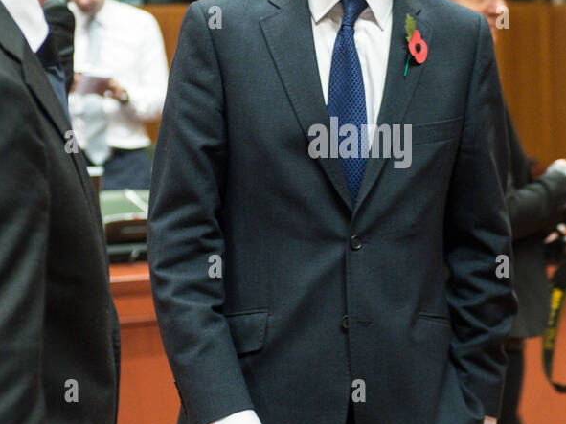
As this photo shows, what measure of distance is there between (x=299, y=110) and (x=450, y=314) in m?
0.41

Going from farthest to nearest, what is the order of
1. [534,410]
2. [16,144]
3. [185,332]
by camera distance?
[534,410], [185,332], [16,144]

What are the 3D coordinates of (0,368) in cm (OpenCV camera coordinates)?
(-27, 15, 116)

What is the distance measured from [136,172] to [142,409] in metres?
1.26

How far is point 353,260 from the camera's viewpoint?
1.76 metres

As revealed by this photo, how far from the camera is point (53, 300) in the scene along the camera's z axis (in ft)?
4.29

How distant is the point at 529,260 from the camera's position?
2.75m

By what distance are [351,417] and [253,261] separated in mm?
270

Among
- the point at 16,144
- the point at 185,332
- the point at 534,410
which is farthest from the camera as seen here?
the point at 534,410

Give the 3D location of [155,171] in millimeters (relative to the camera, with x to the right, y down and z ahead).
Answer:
(-189, -60, 1820)

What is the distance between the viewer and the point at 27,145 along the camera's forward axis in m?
1.20

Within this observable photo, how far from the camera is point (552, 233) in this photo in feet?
9.17

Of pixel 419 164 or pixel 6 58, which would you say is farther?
pixel 419 164

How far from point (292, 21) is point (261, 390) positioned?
1.80ft

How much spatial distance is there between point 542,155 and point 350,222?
15.3 feet

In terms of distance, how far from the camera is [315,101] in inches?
70.0

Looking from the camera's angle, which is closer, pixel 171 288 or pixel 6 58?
pixel 6 58

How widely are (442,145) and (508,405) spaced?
0.97 meters

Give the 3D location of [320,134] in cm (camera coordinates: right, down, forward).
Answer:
(5, -11, 177)

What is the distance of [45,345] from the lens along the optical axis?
131 cm

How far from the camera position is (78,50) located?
191 inches

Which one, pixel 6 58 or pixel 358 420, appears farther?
pixel 358 420

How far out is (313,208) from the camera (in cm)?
176
